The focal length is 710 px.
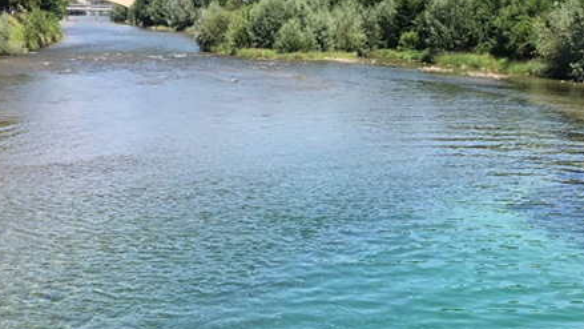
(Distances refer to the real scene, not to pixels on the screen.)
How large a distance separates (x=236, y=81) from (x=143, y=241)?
33240 mm

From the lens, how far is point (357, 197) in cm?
1894

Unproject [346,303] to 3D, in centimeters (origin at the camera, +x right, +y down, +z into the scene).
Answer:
(90, 231, 1202)

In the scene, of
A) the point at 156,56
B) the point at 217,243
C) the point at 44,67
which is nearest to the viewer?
the point at 217,243

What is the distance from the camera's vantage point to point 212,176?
20.8m

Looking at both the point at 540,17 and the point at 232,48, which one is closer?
the point at 540,17

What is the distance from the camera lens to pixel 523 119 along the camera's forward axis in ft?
110

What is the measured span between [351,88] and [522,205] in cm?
2718

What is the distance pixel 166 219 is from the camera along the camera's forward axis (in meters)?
16.7

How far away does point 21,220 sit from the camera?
16369mm

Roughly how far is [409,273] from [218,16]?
6882cm

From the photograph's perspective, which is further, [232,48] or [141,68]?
[232,48]

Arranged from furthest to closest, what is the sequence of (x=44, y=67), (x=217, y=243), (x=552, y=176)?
1. (x=44, y=67)
2. (x=552, y=176)
3. (x=217, y=243)

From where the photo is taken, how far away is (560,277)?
13.4 m

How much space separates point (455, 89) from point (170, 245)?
33.6 metres

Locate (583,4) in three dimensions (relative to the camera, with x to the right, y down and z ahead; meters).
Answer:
(20.19, -11.13, 49.80)

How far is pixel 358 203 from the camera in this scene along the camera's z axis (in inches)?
725

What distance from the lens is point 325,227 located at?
1634cm

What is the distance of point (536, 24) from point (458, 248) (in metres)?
46.5

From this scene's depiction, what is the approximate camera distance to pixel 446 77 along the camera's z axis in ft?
175

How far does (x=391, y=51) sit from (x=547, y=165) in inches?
1968

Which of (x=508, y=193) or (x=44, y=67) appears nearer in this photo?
(x=508, y=193)

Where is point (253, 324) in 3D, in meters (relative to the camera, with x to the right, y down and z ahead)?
(-0.61, 2.49, 11.14)
